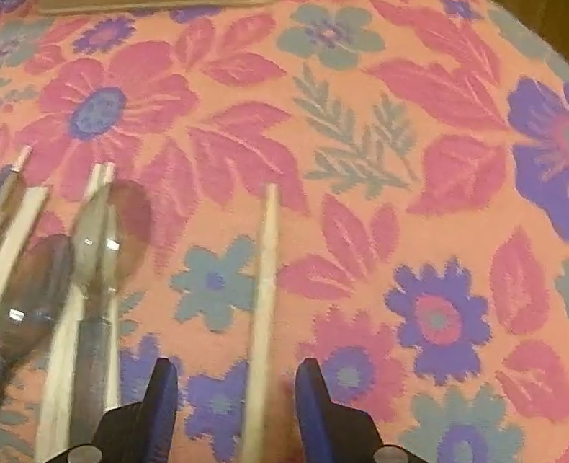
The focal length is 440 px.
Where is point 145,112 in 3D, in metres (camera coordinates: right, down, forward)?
(-0.067, -0.059, 0.204)

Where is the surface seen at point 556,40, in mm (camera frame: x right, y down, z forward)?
(332, -235, 425)

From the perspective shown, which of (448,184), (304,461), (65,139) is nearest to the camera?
(304,461)

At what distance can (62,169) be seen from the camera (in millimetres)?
188

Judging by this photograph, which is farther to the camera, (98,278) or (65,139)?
(65,139)

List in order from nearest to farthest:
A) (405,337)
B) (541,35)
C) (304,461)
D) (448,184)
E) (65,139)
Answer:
(304,461)
(405,337)
(448,184)
(65,139)
(541,35)

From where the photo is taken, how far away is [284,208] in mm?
173

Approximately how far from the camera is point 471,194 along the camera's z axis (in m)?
0.175

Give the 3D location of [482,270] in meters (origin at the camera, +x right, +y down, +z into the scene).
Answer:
(0.077, 0.014, 0.158)

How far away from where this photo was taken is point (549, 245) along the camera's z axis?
0.163m

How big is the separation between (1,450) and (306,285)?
13.0cm

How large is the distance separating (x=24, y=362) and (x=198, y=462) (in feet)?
0.252

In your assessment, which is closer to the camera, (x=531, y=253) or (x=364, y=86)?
(x=531, y=253)

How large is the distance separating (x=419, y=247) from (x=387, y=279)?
1.9 cm

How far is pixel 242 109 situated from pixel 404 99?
0.258ft

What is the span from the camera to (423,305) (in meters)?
0.151

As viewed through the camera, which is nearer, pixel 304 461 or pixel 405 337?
pixel 304 461

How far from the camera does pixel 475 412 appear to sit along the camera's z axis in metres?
0.131

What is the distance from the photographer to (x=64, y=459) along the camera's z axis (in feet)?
0.219

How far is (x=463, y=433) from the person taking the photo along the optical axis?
12.8 cm

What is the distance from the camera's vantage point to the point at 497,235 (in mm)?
165

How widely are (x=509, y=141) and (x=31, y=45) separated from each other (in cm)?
29.9
